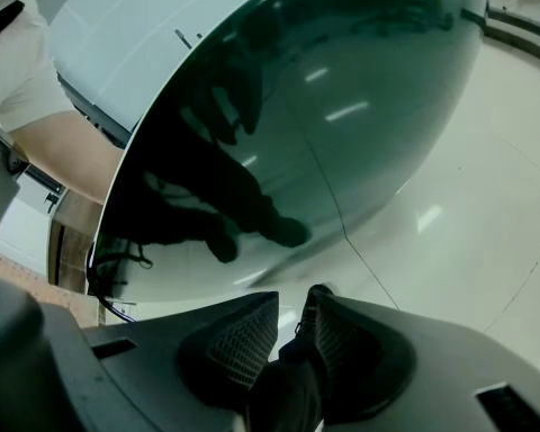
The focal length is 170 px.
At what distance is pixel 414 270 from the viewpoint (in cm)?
36.6

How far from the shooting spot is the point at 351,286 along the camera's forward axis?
46.0cm

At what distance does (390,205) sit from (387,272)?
0.736 ft

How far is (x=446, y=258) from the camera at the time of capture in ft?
1.047

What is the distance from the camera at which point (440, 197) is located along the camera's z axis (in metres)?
0.377

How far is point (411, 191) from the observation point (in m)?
0.445

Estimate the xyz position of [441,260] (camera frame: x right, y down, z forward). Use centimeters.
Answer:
(47.8, 13.4, 32.5)

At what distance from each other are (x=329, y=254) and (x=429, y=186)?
16.70 inches

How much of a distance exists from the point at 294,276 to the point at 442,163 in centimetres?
68.8

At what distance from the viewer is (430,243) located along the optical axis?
360 mm

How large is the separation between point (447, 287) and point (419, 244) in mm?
151

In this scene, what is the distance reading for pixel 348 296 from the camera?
17.93 inches

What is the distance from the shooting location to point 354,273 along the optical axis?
46.8 centimetres

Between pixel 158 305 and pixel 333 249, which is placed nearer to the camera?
pixel 333 249

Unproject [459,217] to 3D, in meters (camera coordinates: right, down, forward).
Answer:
(0.568, 0.010, 0.322)

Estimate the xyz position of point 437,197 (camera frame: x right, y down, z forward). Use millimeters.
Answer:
(532, -59, 385)

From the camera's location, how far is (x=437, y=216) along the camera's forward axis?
1.211ft

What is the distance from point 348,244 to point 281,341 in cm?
41.0

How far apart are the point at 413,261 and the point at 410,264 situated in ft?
0.048

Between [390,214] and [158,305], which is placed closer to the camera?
[390,214]
